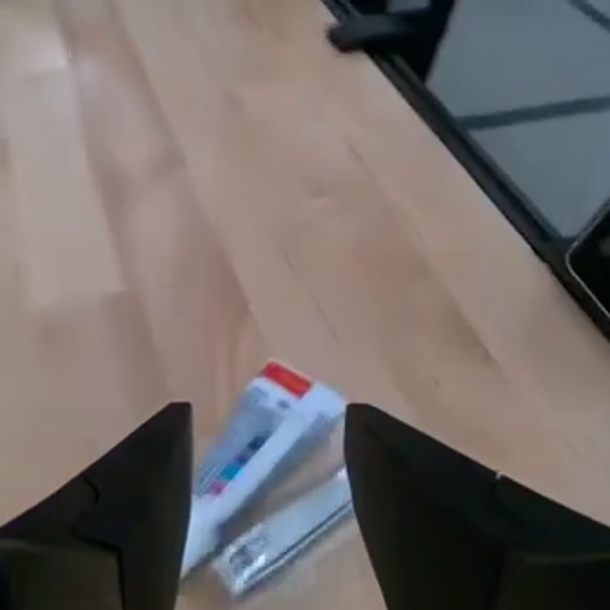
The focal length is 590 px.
fingertips → the white toothpaste tube at pixel <289, 411>: 115 millimeters
